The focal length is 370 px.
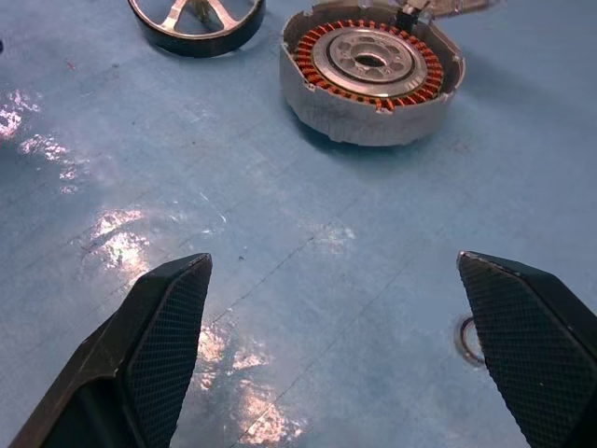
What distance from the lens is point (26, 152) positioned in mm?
183

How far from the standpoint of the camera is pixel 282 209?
0.177 metres

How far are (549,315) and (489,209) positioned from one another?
0.131 m

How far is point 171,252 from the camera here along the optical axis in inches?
6.35

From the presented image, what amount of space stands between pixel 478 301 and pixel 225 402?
3.66 inches

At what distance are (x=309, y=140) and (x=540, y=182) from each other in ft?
0.420

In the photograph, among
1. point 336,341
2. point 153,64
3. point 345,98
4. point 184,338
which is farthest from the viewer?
point 153,64

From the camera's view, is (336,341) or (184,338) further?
(336,341)

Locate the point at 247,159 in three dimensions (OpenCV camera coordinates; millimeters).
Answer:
(-24, -33, 192)

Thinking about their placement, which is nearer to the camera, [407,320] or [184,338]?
[184,338]

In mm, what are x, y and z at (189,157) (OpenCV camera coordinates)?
(-54, -34, 189)

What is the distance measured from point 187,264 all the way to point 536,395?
0.264ft

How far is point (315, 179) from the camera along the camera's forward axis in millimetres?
188

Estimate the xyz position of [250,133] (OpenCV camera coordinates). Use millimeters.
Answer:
(-24, -49, 201)

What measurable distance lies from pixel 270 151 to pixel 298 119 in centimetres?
2.9

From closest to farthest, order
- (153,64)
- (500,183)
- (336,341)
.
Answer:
(336,341) < (500,183) < (153,64)

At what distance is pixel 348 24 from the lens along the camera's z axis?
0.220m

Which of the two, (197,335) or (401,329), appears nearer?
(197,335)

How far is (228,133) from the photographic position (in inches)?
7.84

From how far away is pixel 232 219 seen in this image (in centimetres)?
17.2

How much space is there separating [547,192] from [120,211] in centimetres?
21.8

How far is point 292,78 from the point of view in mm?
186

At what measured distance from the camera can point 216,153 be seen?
0.629 feet
